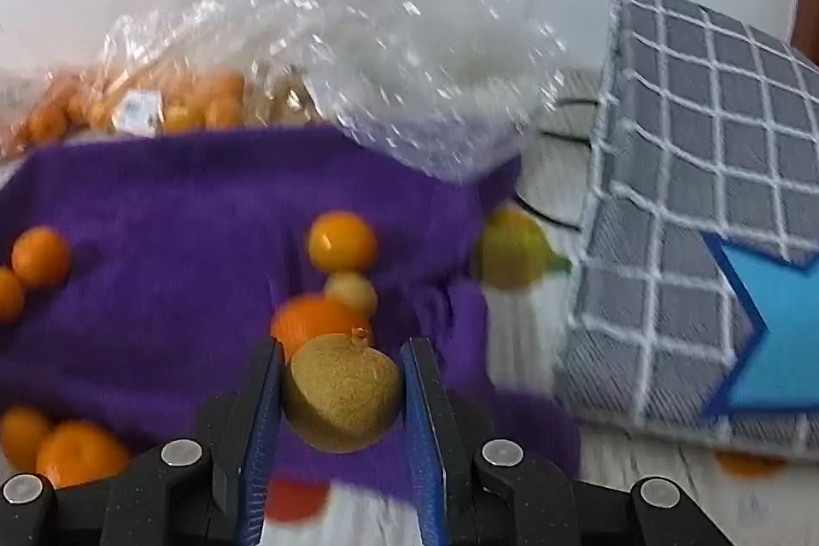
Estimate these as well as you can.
Question: Suppose the orange at (77,453) stays put and the yellowish fruit at (342,391) is blown toward it. Would the yellowish fruit at (342,391) drift to the right in the photo?
Answer: no

Question: Tallying items from right to left across the image, does the orange at (77,453) get tallied before the yellowish fruit at (342,391)?
Answer: no

Question: The grey checked cushion at (717,129) lands on which side, left or right, if the image is flipped top-to-bottom?
Answer: right

